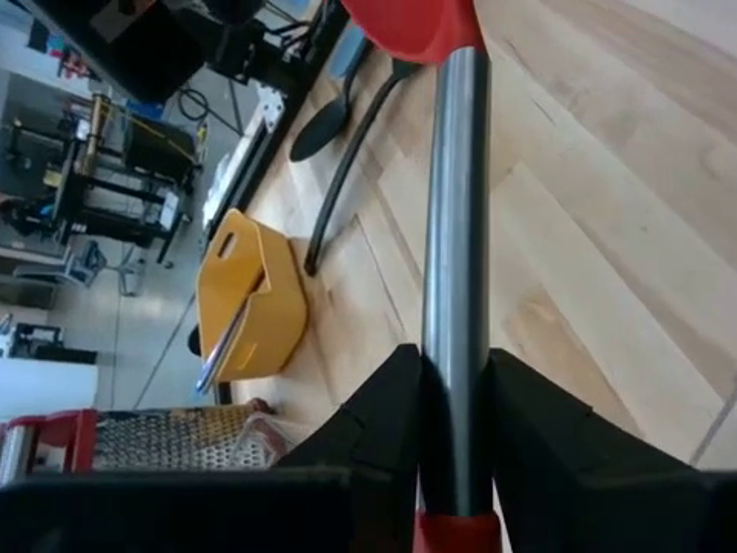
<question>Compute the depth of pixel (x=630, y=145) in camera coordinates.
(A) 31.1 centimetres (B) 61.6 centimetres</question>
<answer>(A) 31.1 centimetres</answer>
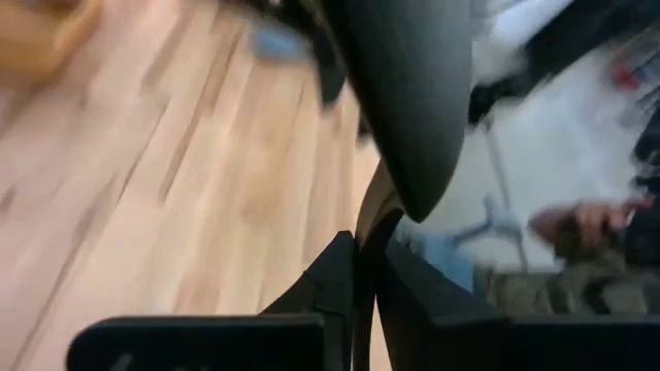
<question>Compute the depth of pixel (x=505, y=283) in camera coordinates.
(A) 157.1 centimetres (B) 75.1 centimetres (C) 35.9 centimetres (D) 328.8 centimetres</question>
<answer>(B) 75.1 centimetres</answer>
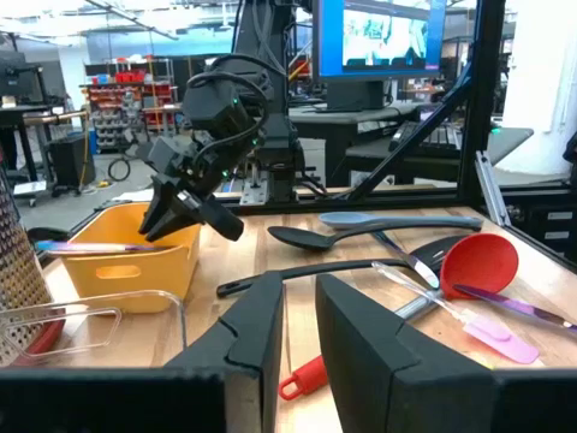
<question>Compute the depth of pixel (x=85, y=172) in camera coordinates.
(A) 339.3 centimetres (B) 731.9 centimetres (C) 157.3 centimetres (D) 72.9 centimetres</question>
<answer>(A) 339.3 centimetres</answer>
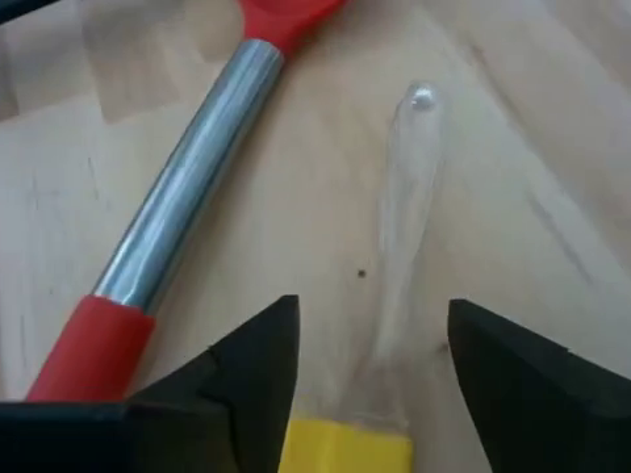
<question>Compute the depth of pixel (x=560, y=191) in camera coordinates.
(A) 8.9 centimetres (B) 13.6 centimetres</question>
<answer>(B) 13.6 centimetres</answer>
